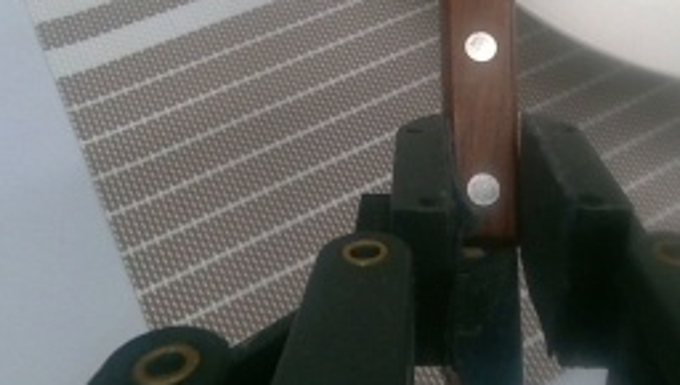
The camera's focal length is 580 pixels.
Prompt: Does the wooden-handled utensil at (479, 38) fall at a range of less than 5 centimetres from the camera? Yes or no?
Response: no

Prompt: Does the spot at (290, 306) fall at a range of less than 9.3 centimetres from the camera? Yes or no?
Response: no

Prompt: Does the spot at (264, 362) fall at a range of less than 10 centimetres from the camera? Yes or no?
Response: yes

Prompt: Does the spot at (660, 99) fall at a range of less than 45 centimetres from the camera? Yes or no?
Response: yes

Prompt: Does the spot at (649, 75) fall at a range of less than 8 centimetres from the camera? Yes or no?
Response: no

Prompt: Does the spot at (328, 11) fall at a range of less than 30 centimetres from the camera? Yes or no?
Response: yes

